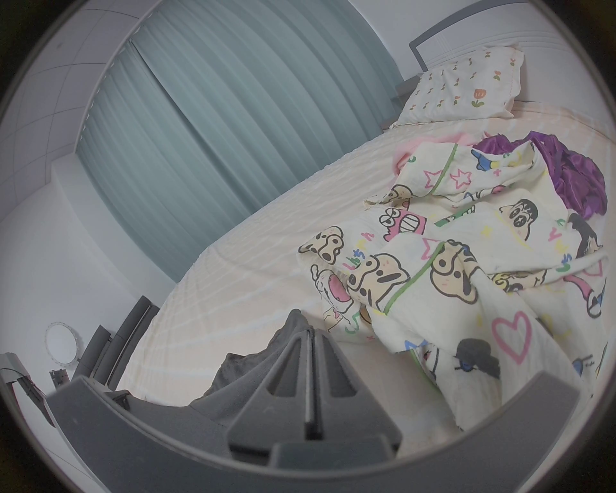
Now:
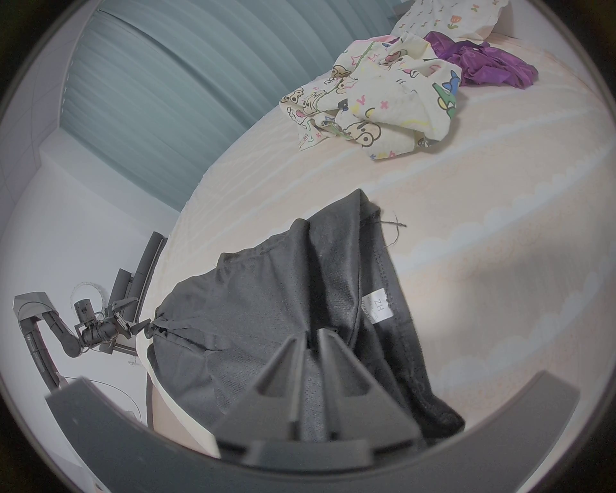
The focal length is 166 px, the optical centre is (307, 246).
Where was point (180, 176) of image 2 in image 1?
[180, 247]
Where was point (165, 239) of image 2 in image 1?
[154, 307]
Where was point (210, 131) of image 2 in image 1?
[215, 209]
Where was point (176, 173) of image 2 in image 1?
[176, 244]
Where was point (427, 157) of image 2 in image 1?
out of view
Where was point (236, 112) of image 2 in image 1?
[242, 194]
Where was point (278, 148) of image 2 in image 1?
[287, 294]
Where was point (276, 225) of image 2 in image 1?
out of view
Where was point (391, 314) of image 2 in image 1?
out of view
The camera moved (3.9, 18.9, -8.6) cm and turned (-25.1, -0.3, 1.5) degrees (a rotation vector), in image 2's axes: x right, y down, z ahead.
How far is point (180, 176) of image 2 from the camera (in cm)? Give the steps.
In image 1: (180, 247)
Lens distortion: too large to triangulate
Depth by eye ≈ 156.9 cm
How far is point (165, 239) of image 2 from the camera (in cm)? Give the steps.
In image 1: (154, 307)
Lens distortion: too large to triangulate
Depth by eye ≈ 178.2 cm
